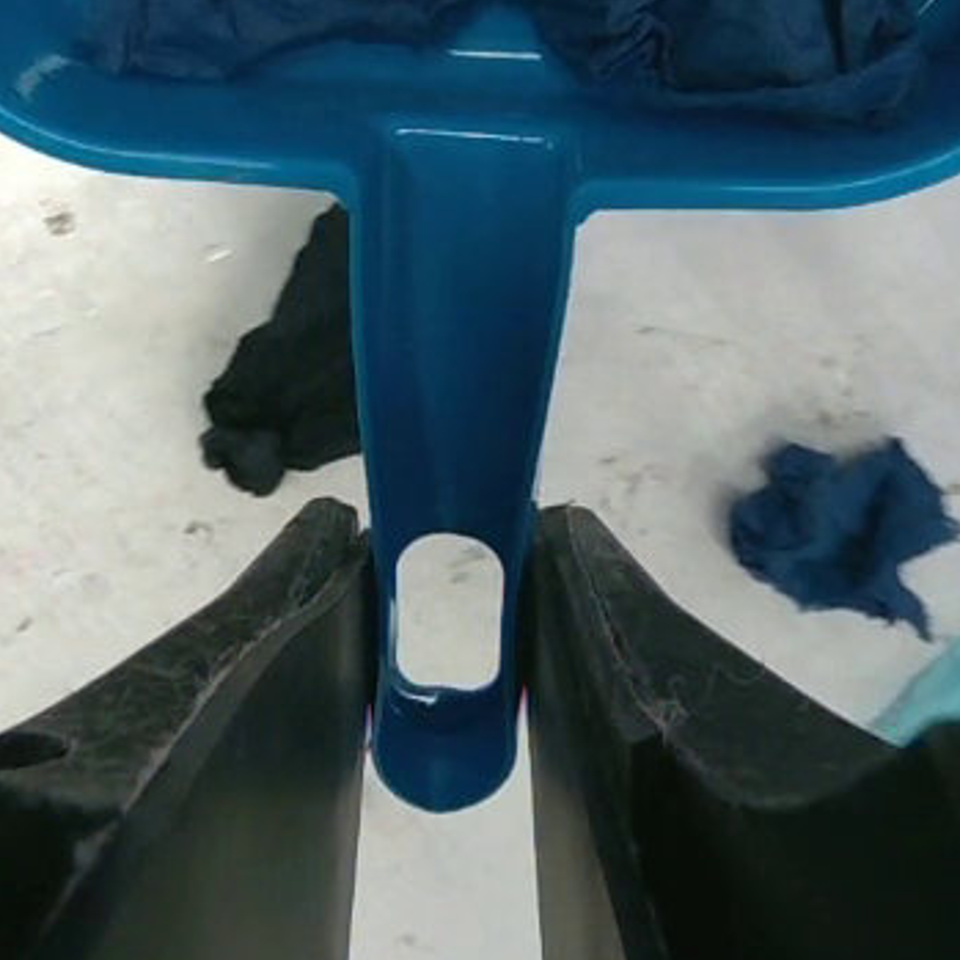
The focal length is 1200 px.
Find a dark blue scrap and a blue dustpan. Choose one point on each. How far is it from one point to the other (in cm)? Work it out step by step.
Dark blue scrap: pixel (845, 518), depth ≈ 27.4 cm
Blue dustpan: pixel (457, 141), depth ≈ 11.0 cm
Offset across the image ≈ 10.3 cm
Depth offset = 27.4 − 11.0 = 16.4 cm
Straight-line distance = √(offset across the image² + depth offset²) = √(10.3² + 16.4²) = 19.4 cm
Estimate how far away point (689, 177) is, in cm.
10.7
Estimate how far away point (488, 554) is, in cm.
12.9
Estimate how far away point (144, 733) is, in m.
0.072
